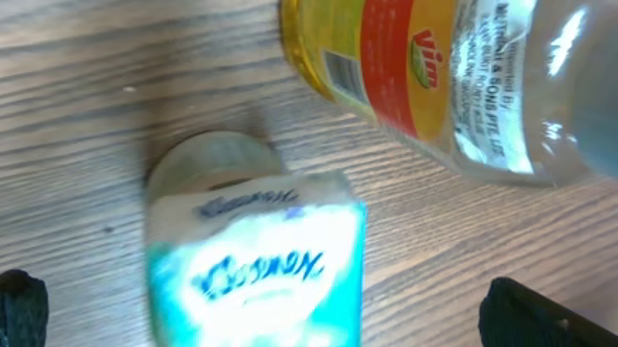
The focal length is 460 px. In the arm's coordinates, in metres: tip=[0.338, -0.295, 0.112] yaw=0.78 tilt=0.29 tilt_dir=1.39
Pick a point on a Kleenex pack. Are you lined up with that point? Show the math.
Kleenex pack: at (256, 241)
Going straight down, the gripper lands at: (249, 280)
Error right in the image: about 0.002 m
Error up in the image: about 0.008 m
Image right, in the arm's axes = (cos(yaw), sin(yaw)) = (cos(0.78), sin(0.78)) = (0.711, 0.703)
Image up, in the arm's axes = (-sin(yaw), cos(yaw)) = (-0.703, 0.711)
Move = error right * image right + error up * image up = 0.002 * (0.711, 0.703) + 0.008 * (-0.703, 0.711) = (-0.004, 0.007) m
Target = tip + move = (0.338, -0.295) + (-0.004, 0.007) = (0.334, -0.288) m
Distance to move = sqrt((-0.004)^2 + 0.007^2) = 0.008 m
Lined up (within 0.02 m)? 0.008 < 0.02, so yes
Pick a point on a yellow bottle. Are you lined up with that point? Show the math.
Yellow bottle: at (445, 26)
Going straight down, the gripper lands at: (249, 280)
Error right in the image: about 0.039 m
Error up in the image: about 0.054 m
Image right, in the arm's axes = (cos(yaw), sin(yaw)) = (cos(0.78), sin(0.78)) = (0.711, 0.703)
Image up, in the arm's axes = (-sin(yaw), cos(yaw)) = (-0.703, 0.711)
Move = error right * image right + error up * image up = 0.039 * (0.711, 0.703) + 0.054 * (-0.703, 0.711) = (-0.010, 0.066) m
Target = tip + move = (0.338, -0.295) + (-0.010, 0.066) = (0.328, -0.229) m
Distance to move = sqrt((-0.010)^2 + 0.066^2) = 0.067 m
Lined up (within 0.02 m)? 0.067 >= 0.02, so no
